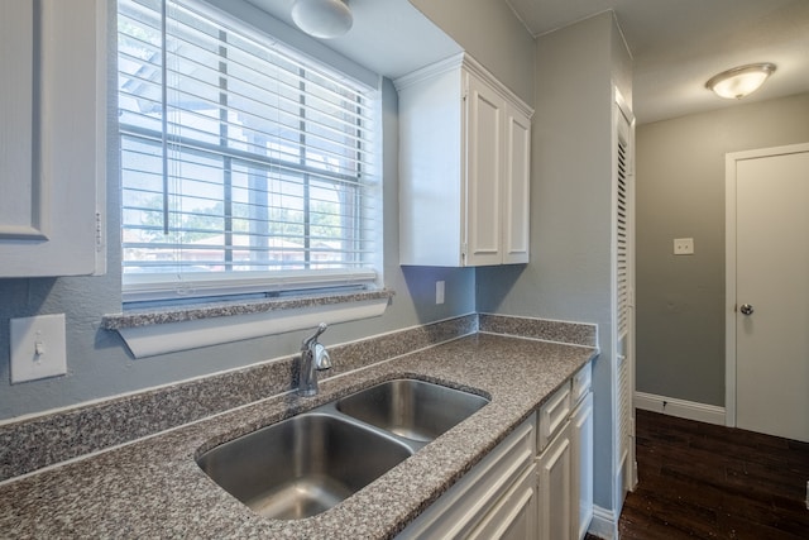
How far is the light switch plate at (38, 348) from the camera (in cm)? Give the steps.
Edges: (38, 315), (38, 379)
True span ≈ 13.2 cm
Span in pixels = 379 - 315 = 64 px
Focal length ≈ 380 px
Depth = focal length · true span / span in pixels = 380 · 13.2 / 64 = 78.4 cm
